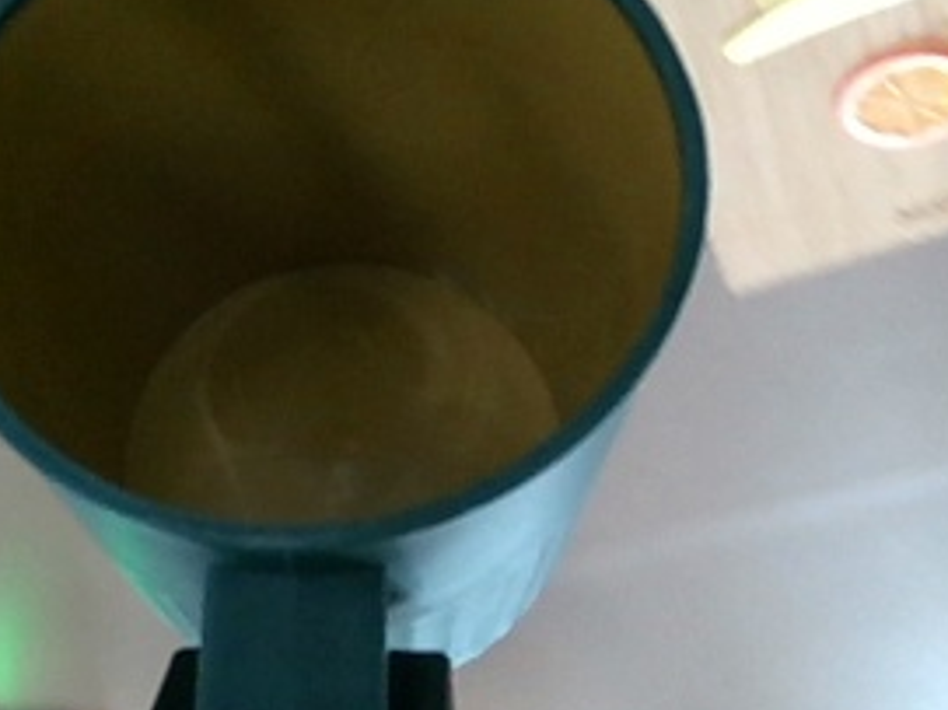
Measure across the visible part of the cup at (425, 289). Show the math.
Physical span ≈ 7.5 cm
Opposite edges: (53, 485), (701, 145)
Span in the image = √((701 − 53)² + (485 − 145)²) = 732 px
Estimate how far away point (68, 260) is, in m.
0.18
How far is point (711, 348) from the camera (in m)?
0.74
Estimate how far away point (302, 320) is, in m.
0.22
